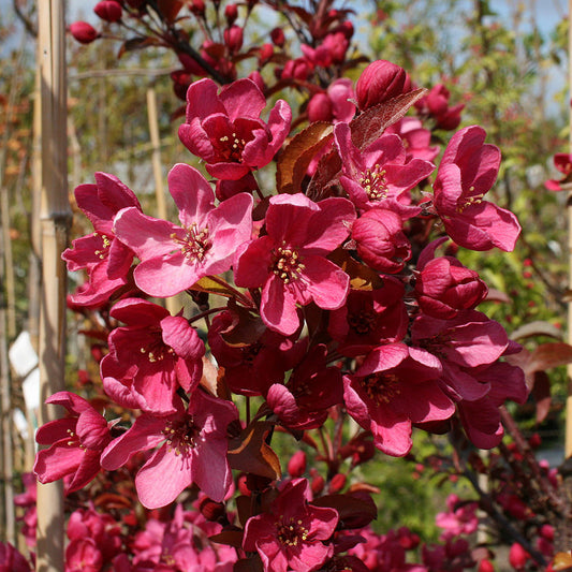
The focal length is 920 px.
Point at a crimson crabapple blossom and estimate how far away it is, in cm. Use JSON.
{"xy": [296, 259], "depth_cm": 28.2}
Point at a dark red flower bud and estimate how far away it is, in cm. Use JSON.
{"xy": [381, 84], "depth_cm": 29.8}
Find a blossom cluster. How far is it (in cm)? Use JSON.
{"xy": [288, 305], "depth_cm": 27.5}
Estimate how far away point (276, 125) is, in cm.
29.0
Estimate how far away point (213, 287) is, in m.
0.286
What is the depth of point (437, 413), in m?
0.283
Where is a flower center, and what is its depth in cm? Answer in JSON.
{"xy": [287, 263], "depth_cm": 28.1}
